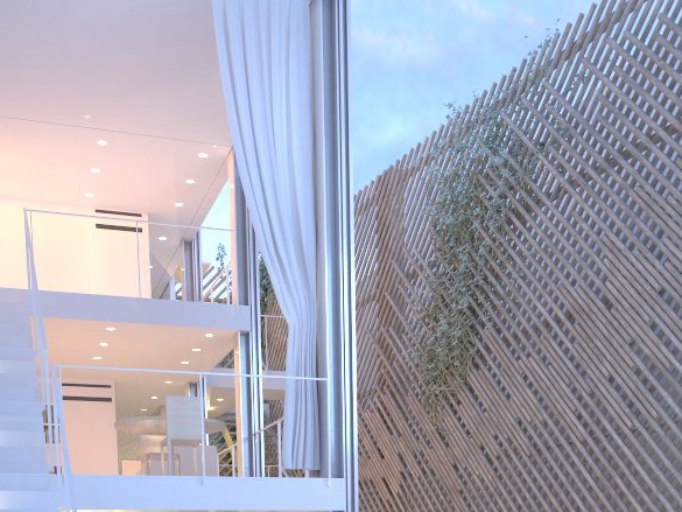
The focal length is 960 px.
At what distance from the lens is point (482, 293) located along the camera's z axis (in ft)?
24.2

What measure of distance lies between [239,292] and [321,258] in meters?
1.90

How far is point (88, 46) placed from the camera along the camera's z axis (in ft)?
20.1

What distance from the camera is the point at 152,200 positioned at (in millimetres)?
8195

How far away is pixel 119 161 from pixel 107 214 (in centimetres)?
88

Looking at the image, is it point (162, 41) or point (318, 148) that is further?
point (162, 41)

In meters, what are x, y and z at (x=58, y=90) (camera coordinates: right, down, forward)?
(-1.65, -0.88, 6.58)

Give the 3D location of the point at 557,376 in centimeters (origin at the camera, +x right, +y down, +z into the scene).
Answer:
(136, 69, 631)

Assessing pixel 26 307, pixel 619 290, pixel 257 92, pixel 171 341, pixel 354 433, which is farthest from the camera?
pixel 171 341

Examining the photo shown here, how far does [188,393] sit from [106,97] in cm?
278

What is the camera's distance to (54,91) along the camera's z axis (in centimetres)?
659

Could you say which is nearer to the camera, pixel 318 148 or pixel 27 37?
pixel 318 148

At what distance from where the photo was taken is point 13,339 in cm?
602

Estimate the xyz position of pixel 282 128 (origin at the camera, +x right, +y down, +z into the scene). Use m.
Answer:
(-0.29, -0.58, 5.56)

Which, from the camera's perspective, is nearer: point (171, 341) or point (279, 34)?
point (279, 34)

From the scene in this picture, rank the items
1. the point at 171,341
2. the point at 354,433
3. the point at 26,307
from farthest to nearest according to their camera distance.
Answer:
the point at 171,341 > the point at 26,307 > the point at 354,433

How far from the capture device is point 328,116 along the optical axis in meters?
5.60

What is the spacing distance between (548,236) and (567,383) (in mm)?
1078

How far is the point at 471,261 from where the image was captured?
24.2 ft

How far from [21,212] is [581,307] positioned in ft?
14.2

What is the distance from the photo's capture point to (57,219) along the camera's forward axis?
818 centimetres

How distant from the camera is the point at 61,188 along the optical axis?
7946 millimetres

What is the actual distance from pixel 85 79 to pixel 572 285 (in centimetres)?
309
